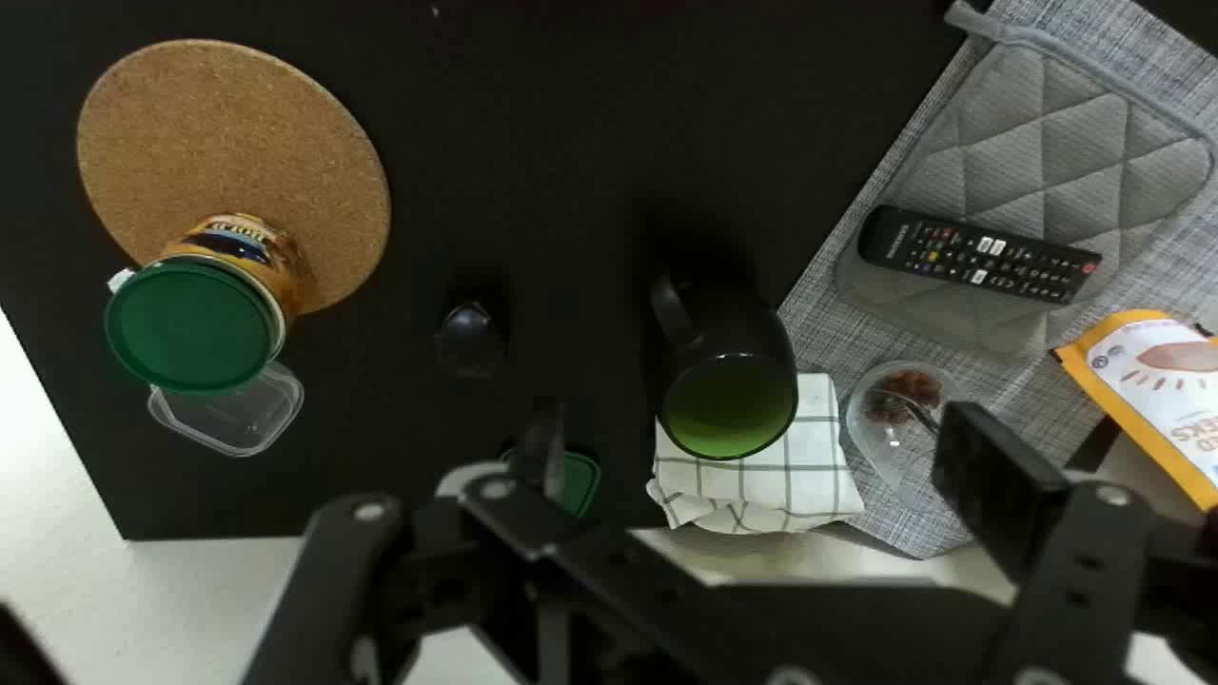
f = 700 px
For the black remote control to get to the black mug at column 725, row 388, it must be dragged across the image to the left.
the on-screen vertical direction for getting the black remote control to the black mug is down
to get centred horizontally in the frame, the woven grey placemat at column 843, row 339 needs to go left.
